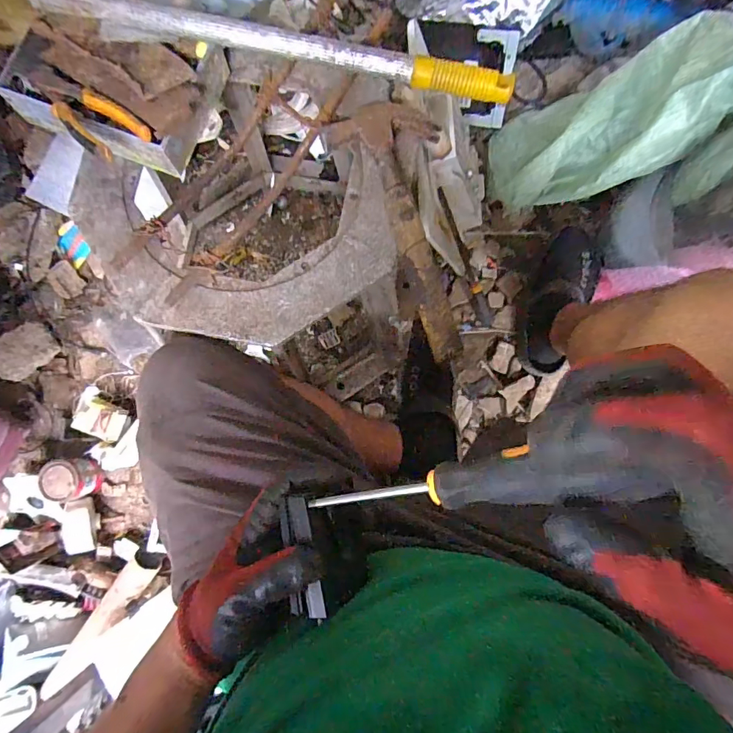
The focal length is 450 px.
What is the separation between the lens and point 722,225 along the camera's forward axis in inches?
27.28

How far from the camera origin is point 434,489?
0.229m

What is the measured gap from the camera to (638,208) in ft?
2.615

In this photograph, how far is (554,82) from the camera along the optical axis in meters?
0.940

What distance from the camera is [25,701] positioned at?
631mm

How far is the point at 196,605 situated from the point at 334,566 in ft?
0.342

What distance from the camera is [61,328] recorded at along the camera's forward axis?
84.6 centimetres

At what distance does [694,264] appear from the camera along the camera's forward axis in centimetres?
75.1

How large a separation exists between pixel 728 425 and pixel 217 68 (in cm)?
59.5

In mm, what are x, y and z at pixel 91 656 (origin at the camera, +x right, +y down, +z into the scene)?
(-406, 426, 610)

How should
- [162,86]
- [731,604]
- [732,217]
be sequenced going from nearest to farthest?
[731,604], [162,86], [732,217]

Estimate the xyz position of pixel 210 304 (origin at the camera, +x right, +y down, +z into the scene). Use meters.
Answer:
(-0.180, -0.070, 0.502)

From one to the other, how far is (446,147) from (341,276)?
271 millimetres

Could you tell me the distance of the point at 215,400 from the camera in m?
0.446

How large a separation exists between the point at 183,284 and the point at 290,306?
0.125 meters

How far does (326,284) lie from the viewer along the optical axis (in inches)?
20.12

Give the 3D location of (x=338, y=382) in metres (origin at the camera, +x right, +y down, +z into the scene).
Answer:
(-0.056, 0.032, 0.826)

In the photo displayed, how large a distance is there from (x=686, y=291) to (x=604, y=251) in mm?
493

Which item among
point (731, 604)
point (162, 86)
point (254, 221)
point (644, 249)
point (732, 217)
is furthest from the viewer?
point (254, 221)

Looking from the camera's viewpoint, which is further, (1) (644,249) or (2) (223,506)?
(1) (644,249)

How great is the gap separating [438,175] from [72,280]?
0.741 meters

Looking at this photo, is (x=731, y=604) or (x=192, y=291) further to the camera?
(x=192, y=291)
